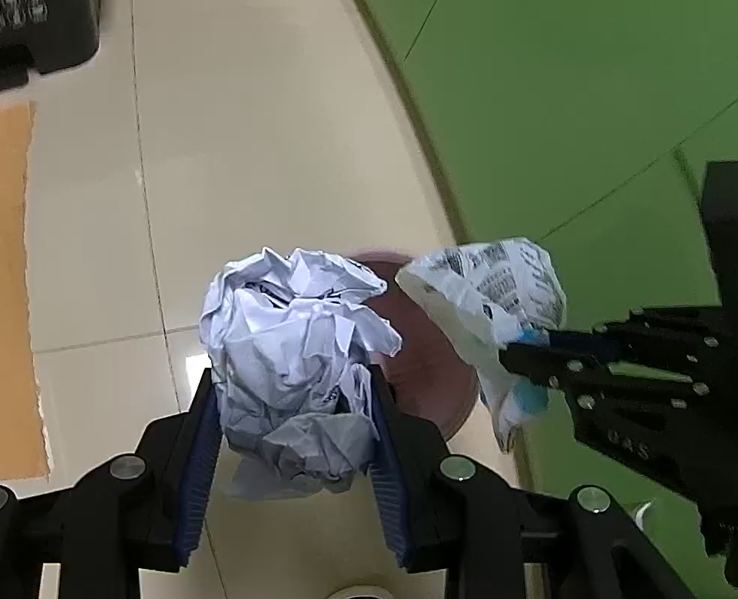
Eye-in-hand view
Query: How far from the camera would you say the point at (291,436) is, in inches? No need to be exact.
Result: 3 in.
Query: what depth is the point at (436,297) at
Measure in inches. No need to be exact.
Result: It's 10 in away.
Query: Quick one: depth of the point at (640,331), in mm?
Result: It's 203 mm away.
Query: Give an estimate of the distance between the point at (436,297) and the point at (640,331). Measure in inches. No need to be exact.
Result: Estimated: 5 in.
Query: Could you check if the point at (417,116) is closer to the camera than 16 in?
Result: nope
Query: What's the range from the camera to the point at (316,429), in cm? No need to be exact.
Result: Close to 9 cm.
